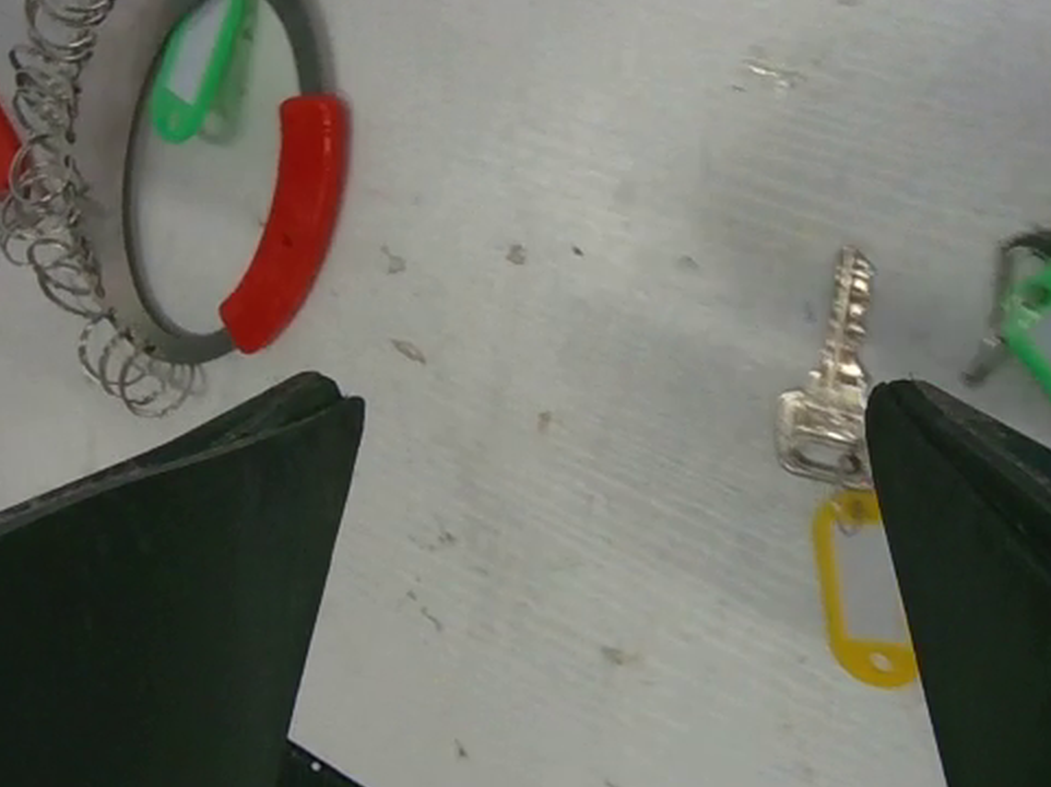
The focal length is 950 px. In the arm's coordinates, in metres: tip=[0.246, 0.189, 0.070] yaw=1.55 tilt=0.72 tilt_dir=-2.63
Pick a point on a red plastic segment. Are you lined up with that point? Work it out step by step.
Red plastic segment: pixel (263, 302)
Spot straight below the gripper: (736, 281)
Offset right in the image ≈ -0.133 m
Offset up in the image ≈ -0.020 m
Image right, in the arm's axes = (cos(yaw), sin(yaw)) = (cos(1.55), sin(1.55)) = (0.021, 1.000)
Image up, in the arm's axes = (-sin(yaw), cos(yaw)) = (-1.000, 0.021)
Move = offset right × image right + offset up × image up = -0.133 × (0.021, 1.000) + (-0.020) × (-1.000, 0.021) = (0.017, -0.133) m
Target = tip + move = (0.246, 0.189) + (0.017, -0.133) = (0.263, 0.056) m
Length of the move = √(0.017² + (-0.133)²) = 0.134 m
Lined up (within 0.02 m)? 0.134 ≥ 0.02, so no
